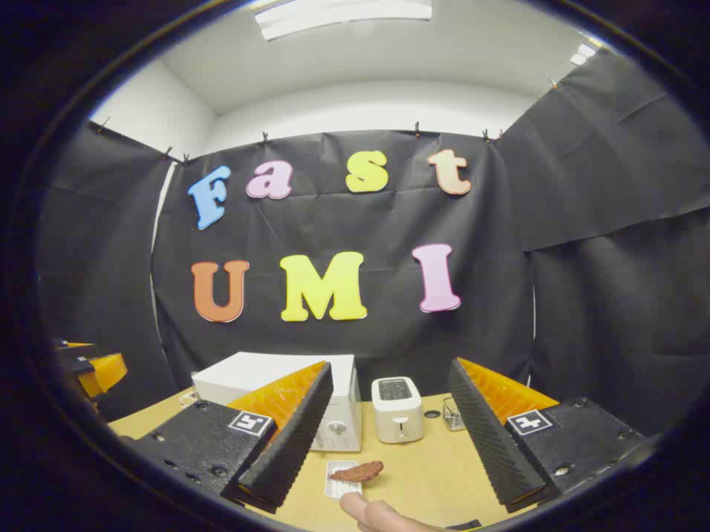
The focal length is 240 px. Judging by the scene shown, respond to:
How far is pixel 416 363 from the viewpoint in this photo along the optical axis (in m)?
0.865

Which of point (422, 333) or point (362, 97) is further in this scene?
point (362, 97)

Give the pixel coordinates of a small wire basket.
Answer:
(452, 417)

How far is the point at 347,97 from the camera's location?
1143 mm

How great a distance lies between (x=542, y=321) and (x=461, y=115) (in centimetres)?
144.0

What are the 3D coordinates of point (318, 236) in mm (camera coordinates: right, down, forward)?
(-155, -142, 983)

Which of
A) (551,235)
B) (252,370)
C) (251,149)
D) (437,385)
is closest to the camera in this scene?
(252,370)

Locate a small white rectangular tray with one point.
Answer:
[339, 480]

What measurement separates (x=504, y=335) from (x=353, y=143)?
4.111 feet

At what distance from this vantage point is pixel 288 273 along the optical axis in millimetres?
960

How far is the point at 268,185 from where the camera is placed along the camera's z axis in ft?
3.285

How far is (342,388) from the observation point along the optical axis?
471 mm

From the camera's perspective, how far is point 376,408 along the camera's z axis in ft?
1.616

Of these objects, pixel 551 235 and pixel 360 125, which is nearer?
pixel 551 235

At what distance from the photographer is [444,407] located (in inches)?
21.62

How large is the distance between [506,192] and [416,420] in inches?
45.22

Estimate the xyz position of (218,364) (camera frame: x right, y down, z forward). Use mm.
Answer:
(-425, 330, 576)

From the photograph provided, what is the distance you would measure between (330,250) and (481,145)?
102.9 centimetres

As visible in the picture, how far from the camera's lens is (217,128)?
3.932ft

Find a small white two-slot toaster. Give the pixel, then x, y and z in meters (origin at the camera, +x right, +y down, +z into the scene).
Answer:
[396, 408], at (0.091, 0.397, 0.477)
